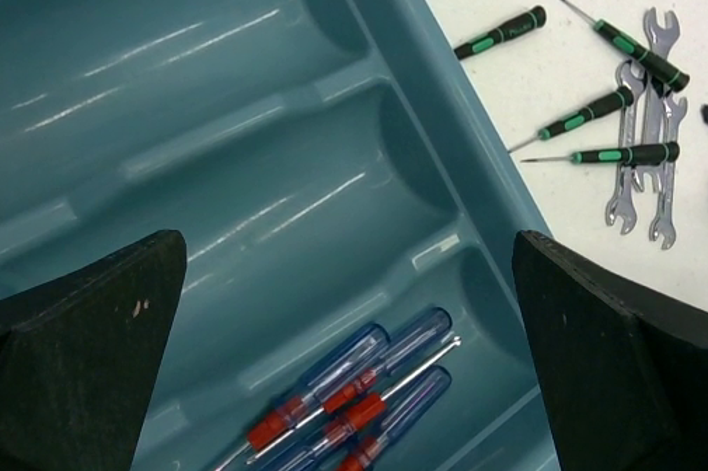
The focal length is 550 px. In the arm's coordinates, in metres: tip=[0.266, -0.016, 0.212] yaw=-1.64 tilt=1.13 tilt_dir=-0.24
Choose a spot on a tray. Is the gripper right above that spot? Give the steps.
Tray: at (344, 260)
Spot straight below the gripper: (248, 277)
Offset right in the picture ≈ 0.061 m
Offset up in the picture ≈ 0.011 m
Picture right, in the arm's axes = (cos(yaw), sin(yaw)) = (cos(-1.64), sin(-1.64)) = (-0.069, -0.998)
Picture up, in the arm's axes = (-sin(yaw), cos(yaw)) = (0.998, -0.069)
Move = offset right * picture right + offset up * picture up = 0.061 * (-0.069, -0.998) + 0.011 * (0.998, -0.069) = (0.007, -0.062) m
New position = tip + move = (0.266, -0.016) + (0.007, -0.062) = (0.273, -0.078) m
Length of the move = sqrt(0.007^2 + (-0.062)^2) = 0.062 m
Lined up (within 0.02 m)? 0.062 >= 0.02, so no
